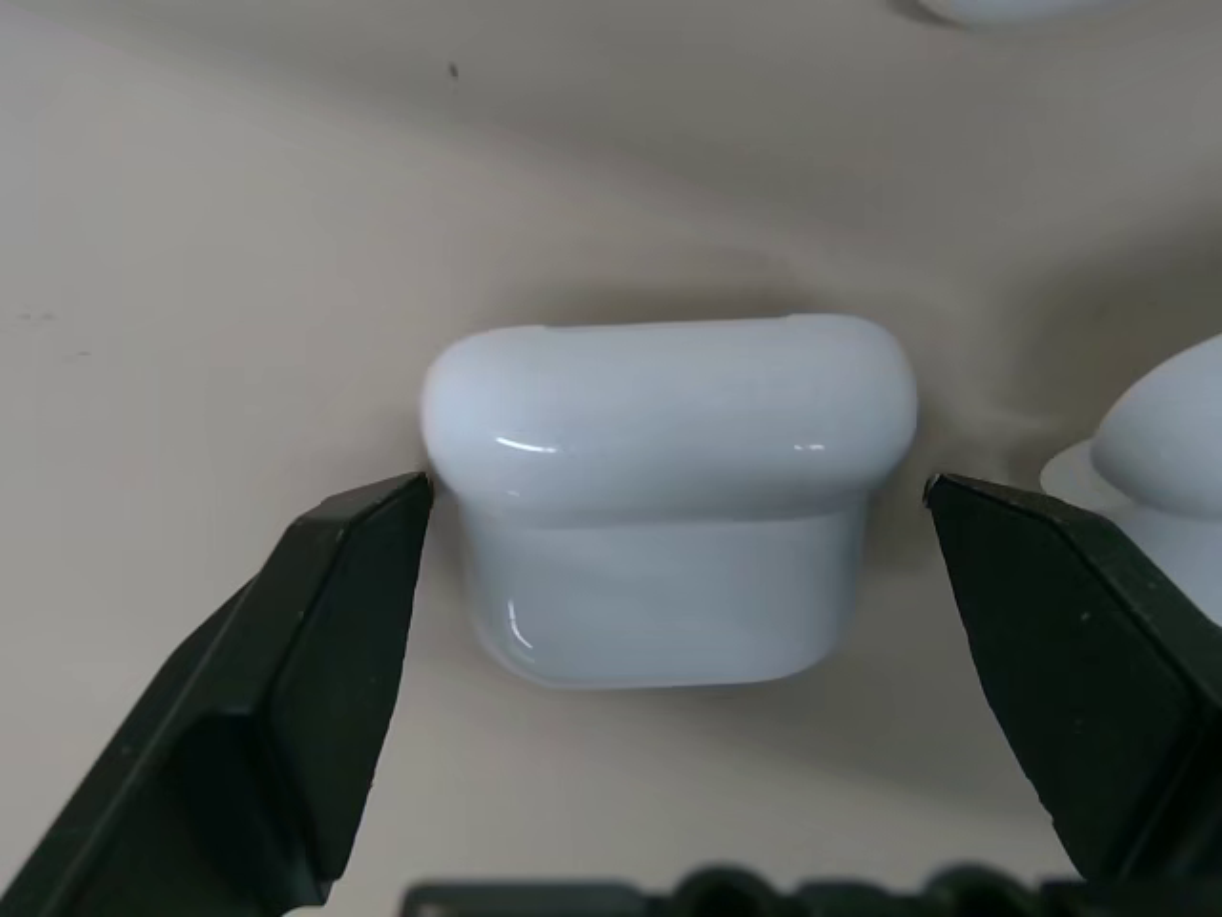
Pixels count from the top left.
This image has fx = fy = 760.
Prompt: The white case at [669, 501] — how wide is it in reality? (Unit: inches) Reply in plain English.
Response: A gripper closing on the white case at [669, 501] needs an opening of about 1.9 in.

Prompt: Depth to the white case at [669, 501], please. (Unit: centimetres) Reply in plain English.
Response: Seen from the camera, the white case at [669, 501] lies at a depth of 8.3 cm.

